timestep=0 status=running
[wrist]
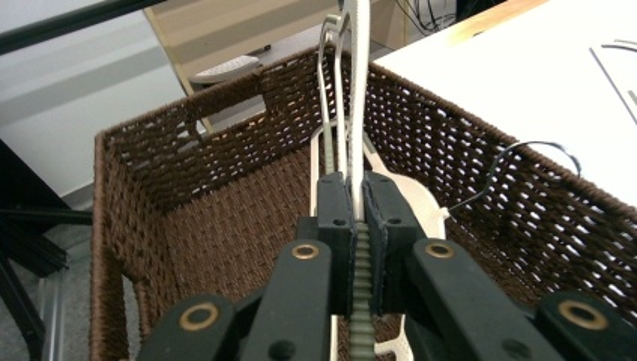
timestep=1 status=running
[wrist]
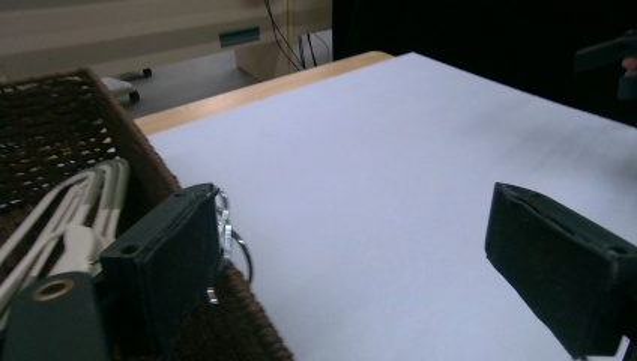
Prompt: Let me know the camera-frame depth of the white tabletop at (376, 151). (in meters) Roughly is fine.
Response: 0.42 m

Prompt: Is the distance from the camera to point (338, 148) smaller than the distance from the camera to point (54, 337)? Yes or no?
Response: no

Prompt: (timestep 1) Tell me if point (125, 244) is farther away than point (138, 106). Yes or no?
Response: no

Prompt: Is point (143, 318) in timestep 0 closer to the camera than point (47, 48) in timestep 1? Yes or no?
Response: yes

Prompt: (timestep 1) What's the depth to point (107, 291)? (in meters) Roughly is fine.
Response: 0.06 m

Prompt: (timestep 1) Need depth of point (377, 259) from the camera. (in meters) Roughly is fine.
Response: 0.29 m

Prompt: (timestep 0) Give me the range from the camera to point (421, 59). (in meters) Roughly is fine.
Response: 0.54 m

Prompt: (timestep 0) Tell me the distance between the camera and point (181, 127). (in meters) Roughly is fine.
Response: 0.34 m

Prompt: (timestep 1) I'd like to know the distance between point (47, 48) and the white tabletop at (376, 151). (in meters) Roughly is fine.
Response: 1.28 m

